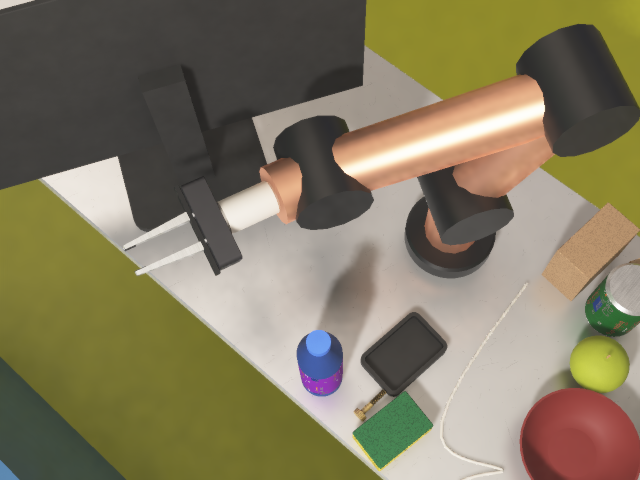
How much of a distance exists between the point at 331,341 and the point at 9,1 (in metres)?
0.867

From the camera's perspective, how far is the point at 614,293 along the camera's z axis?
1089 millimetres

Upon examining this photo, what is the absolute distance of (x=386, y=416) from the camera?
3.640 feet

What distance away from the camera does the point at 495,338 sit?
3.879ft

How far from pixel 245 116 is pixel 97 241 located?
963 mm

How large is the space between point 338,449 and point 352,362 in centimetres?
71.9

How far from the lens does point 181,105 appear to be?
3.528 ft

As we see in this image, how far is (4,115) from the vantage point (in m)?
1.023

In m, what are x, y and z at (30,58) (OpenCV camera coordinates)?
(-0.331, -0.207, 0.945)

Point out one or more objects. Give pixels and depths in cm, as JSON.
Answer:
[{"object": "tray", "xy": [403, 354], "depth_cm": 117.4}]

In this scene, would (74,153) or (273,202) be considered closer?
(273,202)

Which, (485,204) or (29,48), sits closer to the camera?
(29,48)

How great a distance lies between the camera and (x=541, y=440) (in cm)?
112.2

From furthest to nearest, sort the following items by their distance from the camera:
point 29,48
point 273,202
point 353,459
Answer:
1. point 353,459
2. point 273,202
3. point 29,48

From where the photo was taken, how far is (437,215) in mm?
1064

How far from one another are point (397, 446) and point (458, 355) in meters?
0.165

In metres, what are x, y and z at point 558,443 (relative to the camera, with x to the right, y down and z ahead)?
(0.323, 0.276, 1.121)

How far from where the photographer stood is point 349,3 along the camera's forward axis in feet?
3.399
